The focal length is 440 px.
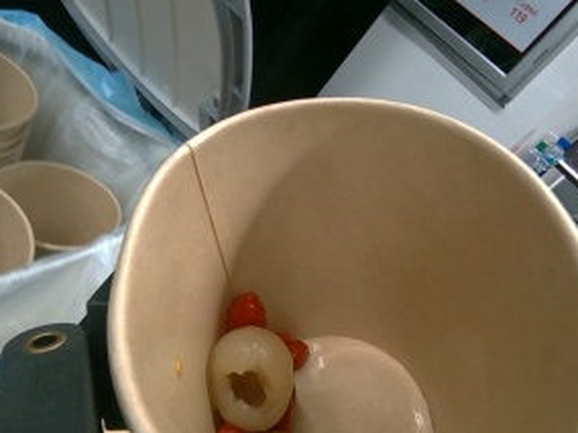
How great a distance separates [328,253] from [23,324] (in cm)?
14.3

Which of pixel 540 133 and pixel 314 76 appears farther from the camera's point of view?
pixel 314 76

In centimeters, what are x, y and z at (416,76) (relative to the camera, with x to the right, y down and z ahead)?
(43.4, -47.9, 151.2)

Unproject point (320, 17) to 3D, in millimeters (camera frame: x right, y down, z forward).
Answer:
(98, -620, 1379)

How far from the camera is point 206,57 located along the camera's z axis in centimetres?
21.8

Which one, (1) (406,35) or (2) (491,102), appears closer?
(2) (491,102)

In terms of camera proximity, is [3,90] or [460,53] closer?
[3,90]

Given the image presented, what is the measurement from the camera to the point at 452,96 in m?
1.432

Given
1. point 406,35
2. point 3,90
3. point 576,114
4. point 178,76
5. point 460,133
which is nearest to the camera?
point 460,133

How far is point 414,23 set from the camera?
4.943ft

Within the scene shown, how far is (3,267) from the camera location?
0.744 ft

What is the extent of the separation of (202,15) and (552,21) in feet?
4.517

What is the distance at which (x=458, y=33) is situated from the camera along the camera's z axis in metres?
1.411

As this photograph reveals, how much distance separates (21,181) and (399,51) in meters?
1.495

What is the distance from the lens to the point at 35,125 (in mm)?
322

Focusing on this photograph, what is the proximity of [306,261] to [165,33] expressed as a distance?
0.166 meters

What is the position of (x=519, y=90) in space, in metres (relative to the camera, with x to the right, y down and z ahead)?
(0.676, -0.369, 1.291)

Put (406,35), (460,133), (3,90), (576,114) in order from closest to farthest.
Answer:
(460,133)
(3,90)
(576,114)
(406,35)

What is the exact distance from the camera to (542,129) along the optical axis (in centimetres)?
131.6

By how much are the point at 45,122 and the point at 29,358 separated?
0.999 ft

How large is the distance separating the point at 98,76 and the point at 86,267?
14.3cm

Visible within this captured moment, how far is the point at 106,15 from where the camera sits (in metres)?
0.276

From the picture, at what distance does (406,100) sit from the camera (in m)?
1.538
